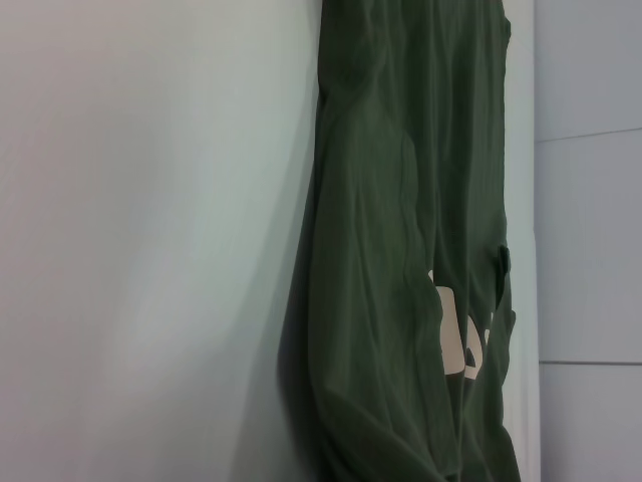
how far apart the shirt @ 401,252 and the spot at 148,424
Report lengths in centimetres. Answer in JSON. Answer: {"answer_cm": 18.7}
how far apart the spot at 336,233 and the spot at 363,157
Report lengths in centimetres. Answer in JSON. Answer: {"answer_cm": 4.3}
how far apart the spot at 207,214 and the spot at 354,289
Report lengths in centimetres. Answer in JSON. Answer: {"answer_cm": 8.7}
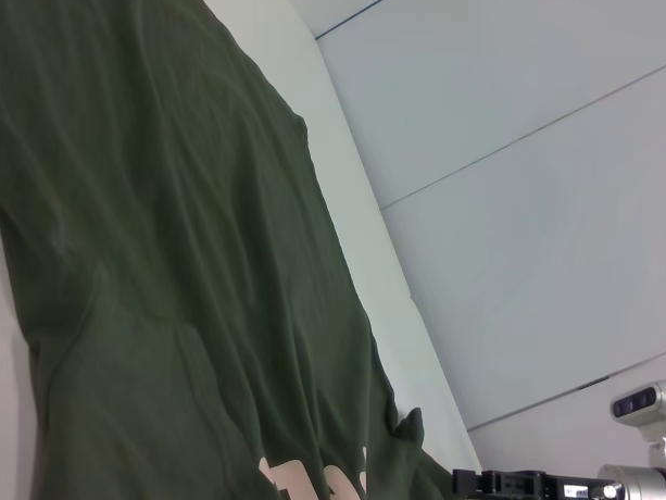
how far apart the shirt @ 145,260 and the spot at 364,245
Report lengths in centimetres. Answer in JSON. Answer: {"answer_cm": 53.7}
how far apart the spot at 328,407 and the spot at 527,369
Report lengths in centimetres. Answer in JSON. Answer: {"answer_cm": 57.3}
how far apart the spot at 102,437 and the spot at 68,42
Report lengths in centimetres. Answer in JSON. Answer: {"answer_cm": 22.0}
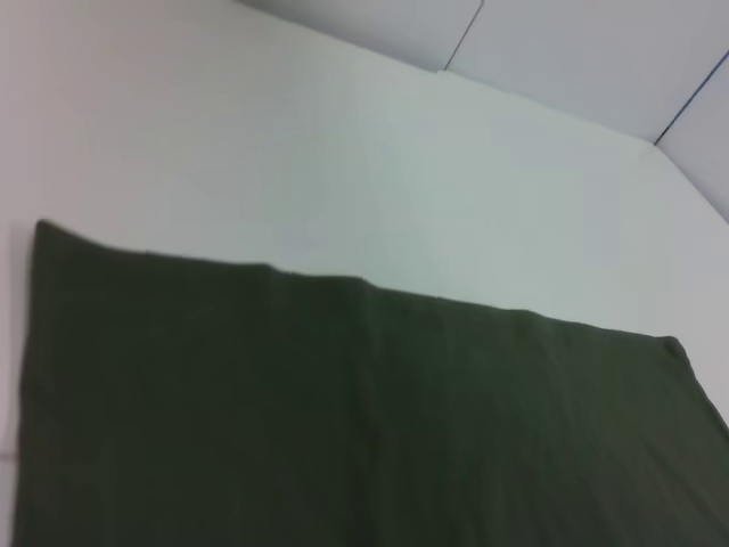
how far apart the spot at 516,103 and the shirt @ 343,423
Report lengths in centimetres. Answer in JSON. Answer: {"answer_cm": 65.4}
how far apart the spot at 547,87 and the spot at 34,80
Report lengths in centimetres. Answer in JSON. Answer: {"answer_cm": 67.0}
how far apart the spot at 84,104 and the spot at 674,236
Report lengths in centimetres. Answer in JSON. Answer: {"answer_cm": 64.5}
